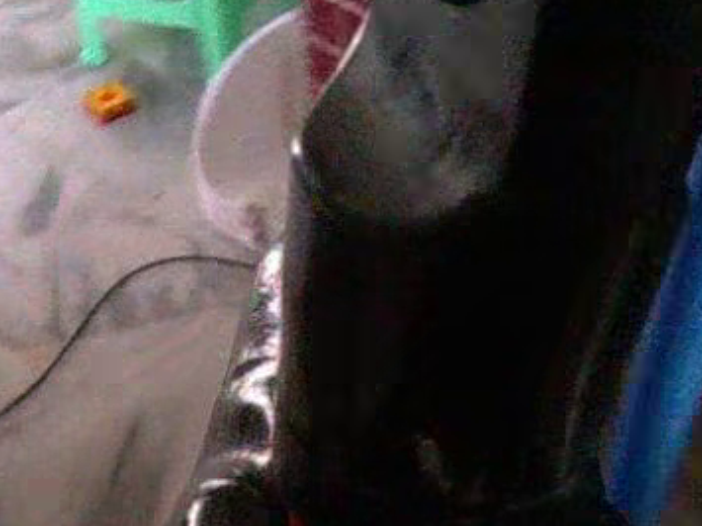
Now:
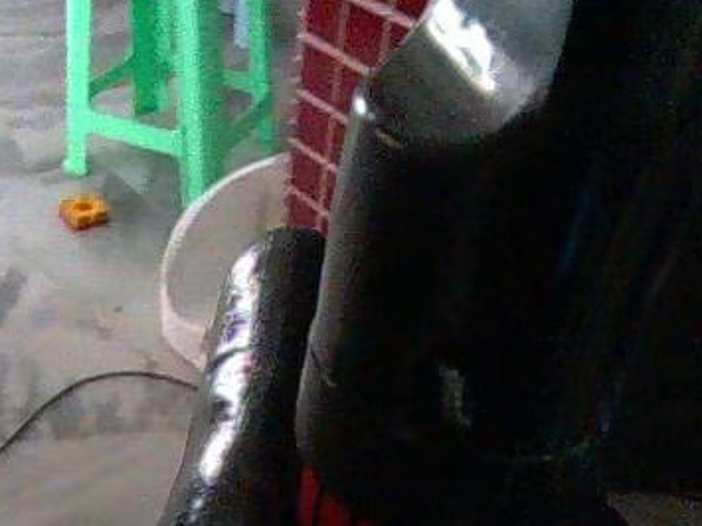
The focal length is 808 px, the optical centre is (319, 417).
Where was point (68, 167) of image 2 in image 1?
[86, 57]
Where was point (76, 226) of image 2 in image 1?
[104, 117]
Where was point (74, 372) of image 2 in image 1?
[123, 264]
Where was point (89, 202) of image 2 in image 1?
[113, 91]
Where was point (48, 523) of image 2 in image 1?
[121, 409]
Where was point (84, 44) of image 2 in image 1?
out of view
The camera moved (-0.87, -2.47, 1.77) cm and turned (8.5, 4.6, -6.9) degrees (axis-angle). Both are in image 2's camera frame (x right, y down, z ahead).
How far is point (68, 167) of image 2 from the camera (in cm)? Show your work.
In image 1: (86, 57)
Lens distortion: small
Without the rotation = (86, 57) rotated by (-8.5, -4.6, 6.9) degrees = (66, 158)
Disparity in y = 158 - 167 = -9 px, too small to triangulate
Estimated depth ≈ 149.3 cm
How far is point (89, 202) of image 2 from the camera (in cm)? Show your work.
In image 1: (113, 91)
Lens distortion: small
Without the rotation = (113, 91) rotated by (-8.5, -4.6, 6.9) degrees = (87, 193)
Disparity in y = 193 - 202 = -9 px, too small to triangulate
Estimated depth ≈ 138.5 cm
